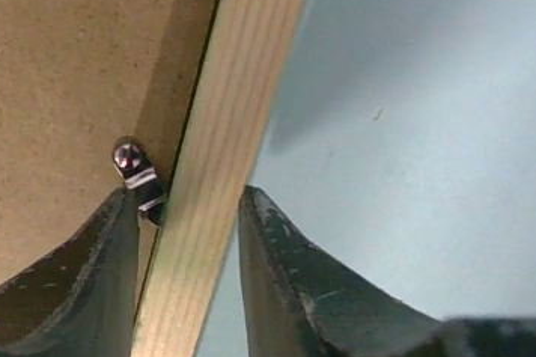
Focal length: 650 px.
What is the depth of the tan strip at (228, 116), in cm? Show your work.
Actual size ≈ 1.6 cm
Endpoints: (193, 106), (264, 126)
Size in the image = √((264 − 193)² + (126 − 106)²) = 74 px
Depth = focal length × actual size / size in the image = 650 × 1.6 / 74 = 14.1 cm
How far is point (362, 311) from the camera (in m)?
0.08
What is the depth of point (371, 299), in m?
0.08
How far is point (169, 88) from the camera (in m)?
0.15
